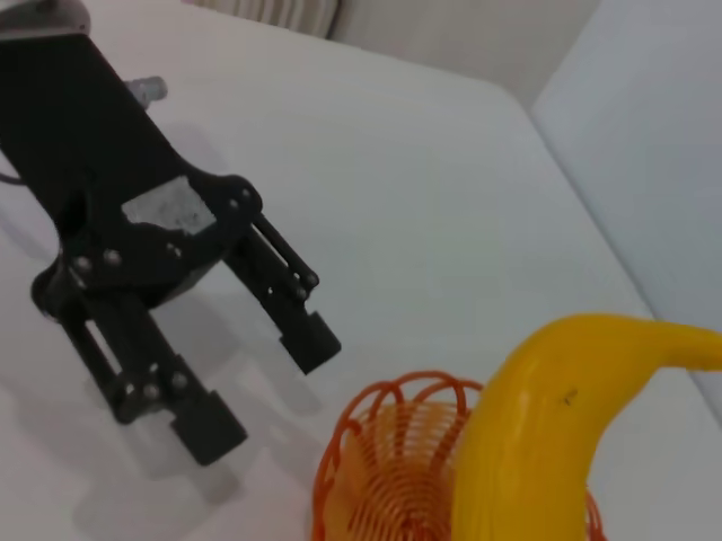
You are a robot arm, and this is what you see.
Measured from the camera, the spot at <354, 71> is 22.1 inches away.
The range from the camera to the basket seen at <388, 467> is 11.3 inches.
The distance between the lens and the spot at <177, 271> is 8.5 inches.
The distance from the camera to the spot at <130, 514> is 9.9 inches.
